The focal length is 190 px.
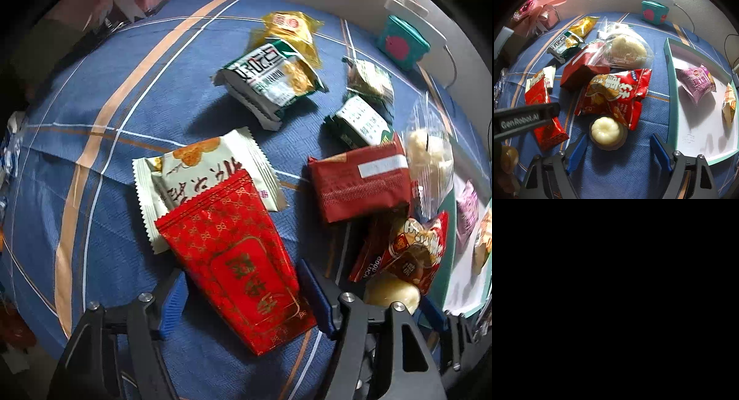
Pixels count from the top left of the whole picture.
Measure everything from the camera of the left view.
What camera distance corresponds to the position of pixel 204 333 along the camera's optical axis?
11.2cm

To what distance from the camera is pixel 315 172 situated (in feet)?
0.364

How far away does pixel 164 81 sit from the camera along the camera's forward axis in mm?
140

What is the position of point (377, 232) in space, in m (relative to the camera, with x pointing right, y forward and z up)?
(0.090, 0.106, -0.015)

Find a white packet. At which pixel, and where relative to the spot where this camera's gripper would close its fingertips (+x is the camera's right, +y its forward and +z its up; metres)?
(203, 167), offset (-0.025, -0.021, 0.060)

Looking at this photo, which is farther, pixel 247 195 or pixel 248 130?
pixel 248 130

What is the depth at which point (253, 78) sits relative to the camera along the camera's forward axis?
107 millimetres

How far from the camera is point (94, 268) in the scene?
115 millimetres

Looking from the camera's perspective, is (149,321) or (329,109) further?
(329,109)

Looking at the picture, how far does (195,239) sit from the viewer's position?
10.0cm

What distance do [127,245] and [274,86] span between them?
15.7cm

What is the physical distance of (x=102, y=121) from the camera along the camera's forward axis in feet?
0.435

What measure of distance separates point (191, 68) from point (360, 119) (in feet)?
0.525

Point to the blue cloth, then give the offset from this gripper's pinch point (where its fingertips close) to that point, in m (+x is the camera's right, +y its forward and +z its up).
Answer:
(92, 191), offset (-0.132, -0.007, 0.052)

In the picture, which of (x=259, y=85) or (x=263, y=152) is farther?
(x=263, y=152)

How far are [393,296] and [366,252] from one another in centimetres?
4.3

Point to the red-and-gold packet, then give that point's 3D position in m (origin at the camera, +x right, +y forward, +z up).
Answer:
(237,265), at (-0.005, 0.101, -0.030)

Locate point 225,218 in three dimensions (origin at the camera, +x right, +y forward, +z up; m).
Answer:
(-0.011, 0.102, -0.004)

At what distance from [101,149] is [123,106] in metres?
0.048

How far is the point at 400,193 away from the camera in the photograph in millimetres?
85
